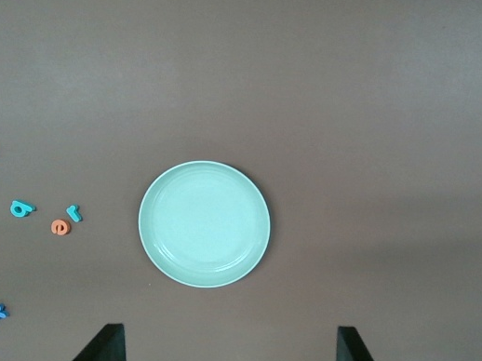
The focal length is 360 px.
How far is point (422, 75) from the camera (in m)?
0.52
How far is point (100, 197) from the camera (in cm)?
56.2
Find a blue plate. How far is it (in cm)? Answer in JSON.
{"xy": [203, 218], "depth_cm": 56.1}
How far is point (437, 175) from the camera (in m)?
0.55
